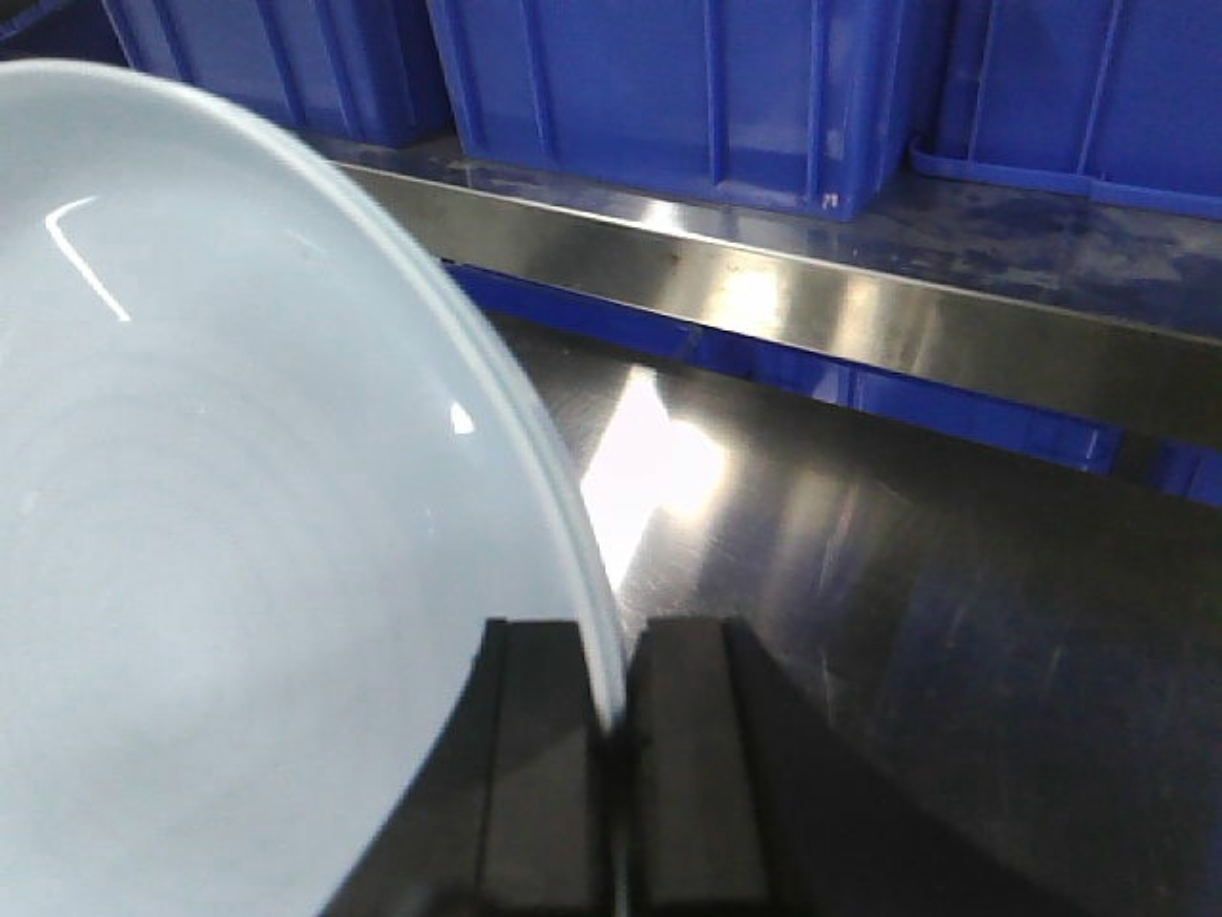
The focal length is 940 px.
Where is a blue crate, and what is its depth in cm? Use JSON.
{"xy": [757, 104], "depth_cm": 56.1}
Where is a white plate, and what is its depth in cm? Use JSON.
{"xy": [281, 467], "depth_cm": 14.3}
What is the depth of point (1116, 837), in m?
0.348
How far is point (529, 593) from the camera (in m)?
0.126
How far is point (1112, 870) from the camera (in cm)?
33.8
